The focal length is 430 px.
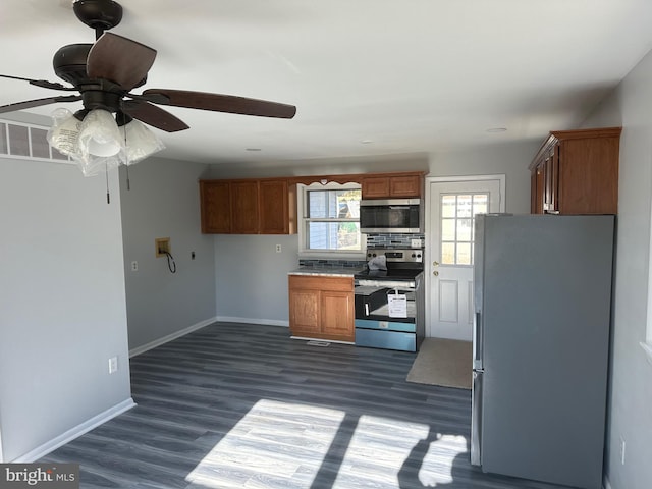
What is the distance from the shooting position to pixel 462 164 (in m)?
5.20

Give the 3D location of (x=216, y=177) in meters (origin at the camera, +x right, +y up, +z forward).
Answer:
(-1.59, 0.97, 6.31)

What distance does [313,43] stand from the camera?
1.82m

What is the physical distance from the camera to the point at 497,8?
152 centimetres

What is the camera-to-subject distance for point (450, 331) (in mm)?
5422

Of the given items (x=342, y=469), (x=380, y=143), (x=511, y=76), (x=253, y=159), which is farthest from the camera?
(x=253, y=159)

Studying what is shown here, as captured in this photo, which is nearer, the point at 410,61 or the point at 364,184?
the point at 410,61

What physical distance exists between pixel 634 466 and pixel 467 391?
1.85 metres

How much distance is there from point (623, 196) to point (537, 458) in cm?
162

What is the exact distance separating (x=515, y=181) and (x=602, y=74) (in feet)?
9.17

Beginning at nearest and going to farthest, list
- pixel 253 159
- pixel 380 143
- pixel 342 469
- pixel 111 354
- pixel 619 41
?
1. pixel 619 41
2. pixel 342 469
3. pixel 111 354
4. pixel 380 143
5. pixel 253 159

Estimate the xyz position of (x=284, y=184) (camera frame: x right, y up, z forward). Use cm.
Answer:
(-54, 79, 572)

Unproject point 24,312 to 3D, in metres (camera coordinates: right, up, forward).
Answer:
(-2.01, -0.45, 2.90)

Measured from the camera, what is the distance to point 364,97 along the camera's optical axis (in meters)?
2.71

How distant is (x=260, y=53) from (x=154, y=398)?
3.17m

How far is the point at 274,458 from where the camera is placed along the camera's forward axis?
291cm

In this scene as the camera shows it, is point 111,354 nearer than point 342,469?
No

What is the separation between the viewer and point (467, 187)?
17.1 ft

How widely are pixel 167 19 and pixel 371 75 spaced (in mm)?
1073

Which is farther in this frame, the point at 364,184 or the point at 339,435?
the point at 364,184

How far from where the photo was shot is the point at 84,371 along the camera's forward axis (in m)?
3.33

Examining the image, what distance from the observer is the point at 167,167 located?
5.44 m

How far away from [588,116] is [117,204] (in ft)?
12.4
